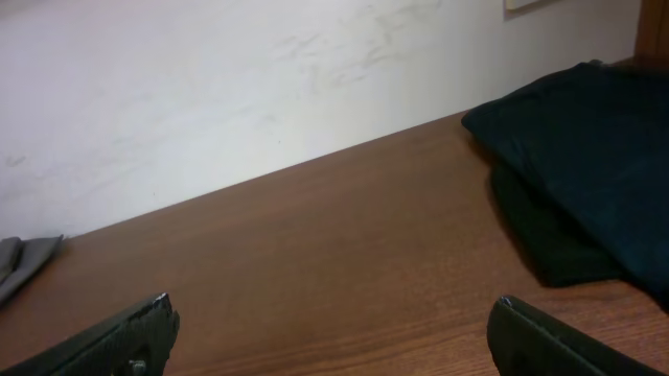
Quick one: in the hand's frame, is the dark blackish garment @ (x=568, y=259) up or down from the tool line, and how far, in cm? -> 9.3 centimetres down
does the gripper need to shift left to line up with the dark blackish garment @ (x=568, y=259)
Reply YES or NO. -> NO
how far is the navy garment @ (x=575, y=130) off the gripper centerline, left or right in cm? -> 28.2 centimetres to the right
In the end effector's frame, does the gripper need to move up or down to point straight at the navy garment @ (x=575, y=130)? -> down
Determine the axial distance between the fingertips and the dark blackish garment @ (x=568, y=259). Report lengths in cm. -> 14.9 centimetres
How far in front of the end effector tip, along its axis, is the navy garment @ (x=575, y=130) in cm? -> 31.4 centimetres
